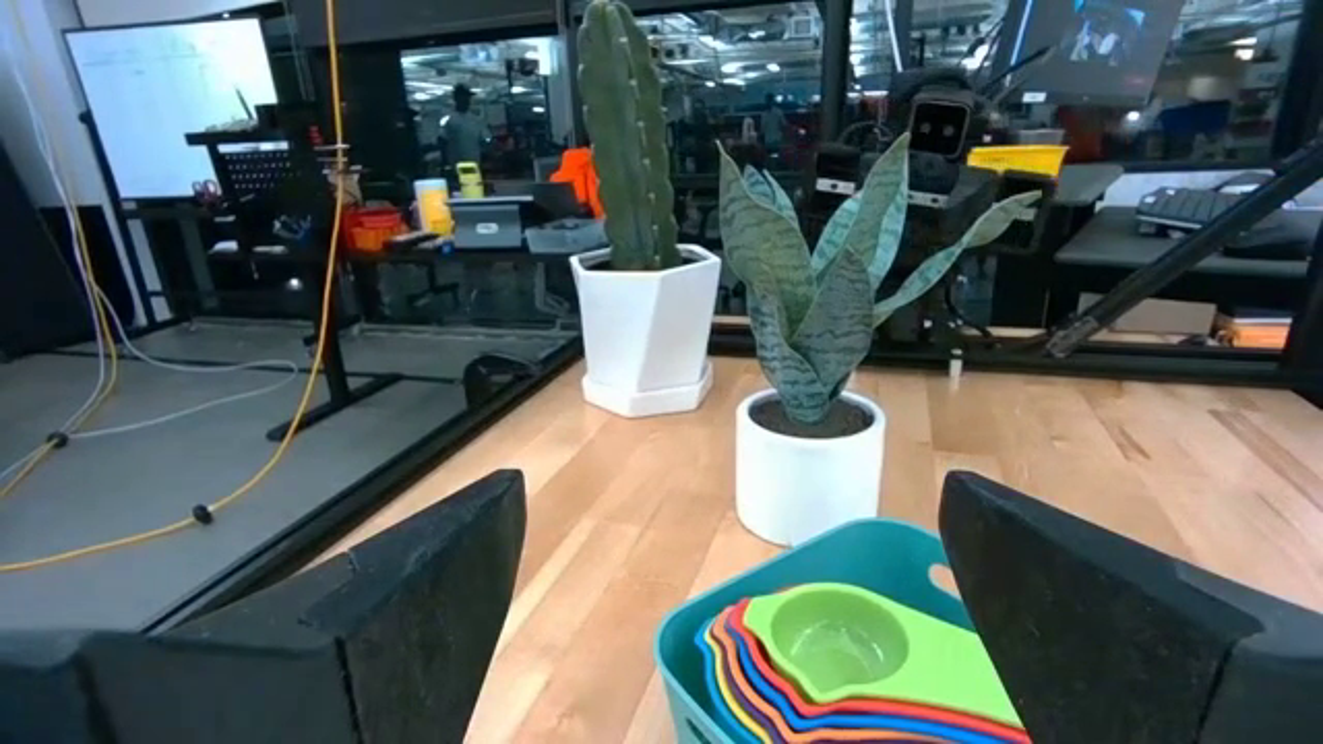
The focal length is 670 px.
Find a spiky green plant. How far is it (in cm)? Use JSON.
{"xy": [617, 73], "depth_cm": 55.7}
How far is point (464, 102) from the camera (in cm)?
339.9
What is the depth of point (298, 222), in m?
2.388
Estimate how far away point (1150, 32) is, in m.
1.137
